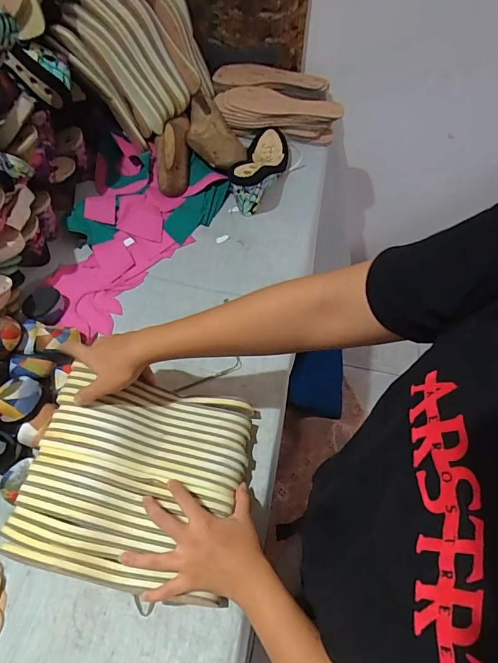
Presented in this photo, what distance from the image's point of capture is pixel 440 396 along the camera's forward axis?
22.2cm

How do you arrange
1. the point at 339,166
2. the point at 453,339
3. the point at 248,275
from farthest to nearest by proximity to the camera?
the point at 339,166 → the point at 248,275 → the point at 453,339

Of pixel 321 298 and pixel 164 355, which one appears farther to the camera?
pixel 164 355

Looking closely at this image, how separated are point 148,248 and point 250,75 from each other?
1.512ft

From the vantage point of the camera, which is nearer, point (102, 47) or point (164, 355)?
point (164, 355)

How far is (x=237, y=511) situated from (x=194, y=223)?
1.692ft

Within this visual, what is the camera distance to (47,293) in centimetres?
64.5

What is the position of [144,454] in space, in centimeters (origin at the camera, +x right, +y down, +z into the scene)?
(-12.8, 15.1, 49.3)

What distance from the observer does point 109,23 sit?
2.318 ft

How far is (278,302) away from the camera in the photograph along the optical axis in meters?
0.38

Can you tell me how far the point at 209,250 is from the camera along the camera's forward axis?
2.423 ft

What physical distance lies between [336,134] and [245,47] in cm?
26.3

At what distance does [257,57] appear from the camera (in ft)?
2.95

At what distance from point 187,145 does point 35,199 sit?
29.8 centimetres

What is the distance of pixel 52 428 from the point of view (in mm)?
482

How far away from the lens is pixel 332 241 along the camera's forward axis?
1315 mm

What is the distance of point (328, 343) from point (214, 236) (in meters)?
0.43

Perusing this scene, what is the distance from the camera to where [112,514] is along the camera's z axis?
0.46 metres

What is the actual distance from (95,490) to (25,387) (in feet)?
0.57

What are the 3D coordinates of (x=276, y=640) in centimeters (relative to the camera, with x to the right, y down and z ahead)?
(2.3, 26.7, 34.2)

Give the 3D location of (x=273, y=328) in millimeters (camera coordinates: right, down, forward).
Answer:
(23, -2, 387)

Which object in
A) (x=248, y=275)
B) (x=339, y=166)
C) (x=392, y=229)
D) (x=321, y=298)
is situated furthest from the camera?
(x=392, y=229)

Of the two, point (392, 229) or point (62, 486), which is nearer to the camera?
point (62, 486)
